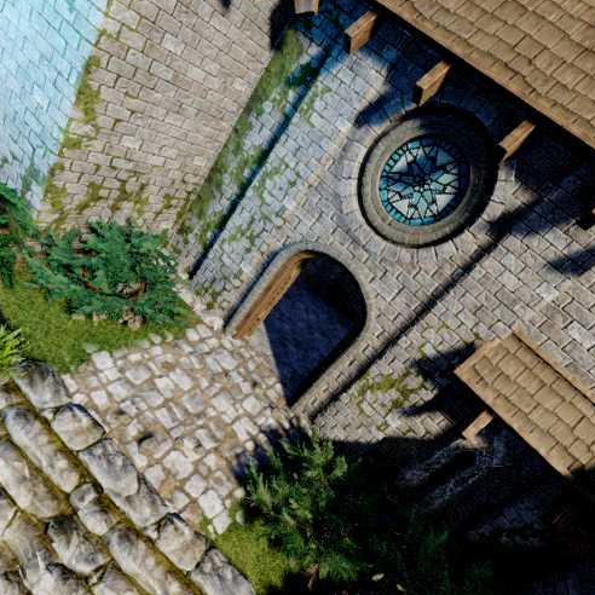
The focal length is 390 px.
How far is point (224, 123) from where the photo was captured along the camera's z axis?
289 inches

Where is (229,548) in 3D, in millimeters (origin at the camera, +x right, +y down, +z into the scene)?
(-938, 3428, 5031)

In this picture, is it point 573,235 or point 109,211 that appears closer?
point 573,235

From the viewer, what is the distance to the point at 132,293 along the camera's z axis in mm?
6291

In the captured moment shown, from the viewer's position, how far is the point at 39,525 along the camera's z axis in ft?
14.4

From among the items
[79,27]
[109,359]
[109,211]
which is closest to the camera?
[79,27]

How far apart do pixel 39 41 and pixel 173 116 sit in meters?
1.90

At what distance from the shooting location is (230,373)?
721 centimetres

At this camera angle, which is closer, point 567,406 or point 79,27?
point 79,27

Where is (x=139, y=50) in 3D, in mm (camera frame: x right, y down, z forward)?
(-2113, -3268, 5267)

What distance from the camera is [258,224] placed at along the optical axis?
23.8 ft

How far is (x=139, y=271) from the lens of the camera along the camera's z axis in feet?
21.6

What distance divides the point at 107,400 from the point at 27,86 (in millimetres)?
4612

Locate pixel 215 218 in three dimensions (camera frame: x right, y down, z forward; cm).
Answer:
(-169, -159, 795)

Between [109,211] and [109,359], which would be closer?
[109,359]

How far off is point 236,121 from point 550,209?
17.8ft

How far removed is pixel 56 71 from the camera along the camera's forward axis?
5162mm

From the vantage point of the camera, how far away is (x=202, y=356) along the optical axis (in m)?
7.15

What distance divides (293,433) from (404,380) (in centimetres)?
226

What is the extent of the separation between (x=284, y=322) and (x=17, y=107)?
21.9 feet

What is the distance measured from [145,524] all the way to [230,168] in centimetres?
617

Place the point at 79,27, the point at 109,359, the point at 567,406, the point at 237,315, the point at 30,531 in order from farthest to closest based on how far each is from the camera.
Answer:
1. the point at 237,315
2. the point at 109,359
3. the point at 567,406
4. the point at 79,27
5. the point at 30,531

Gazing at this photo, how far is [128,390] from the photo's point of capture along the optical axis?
583 cm
